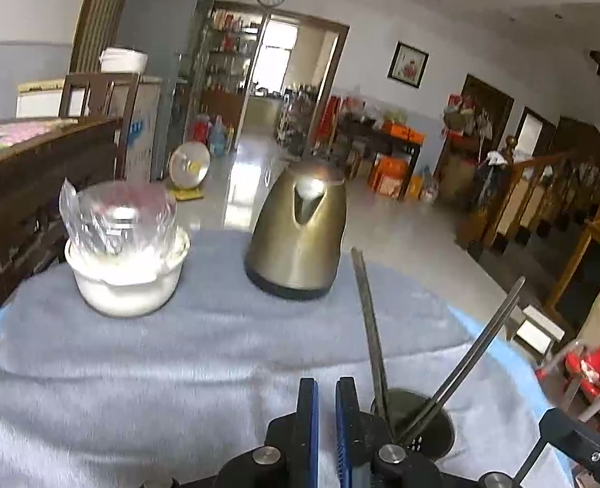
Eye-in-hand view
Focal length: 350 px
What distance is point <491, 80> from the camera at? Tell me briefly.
The depth is 4.23 m.
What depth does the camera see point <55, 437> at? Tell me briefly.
0.24 m from the camera.
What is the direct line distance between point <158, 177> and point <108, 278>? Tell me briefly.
Straight line: 2.60 m.
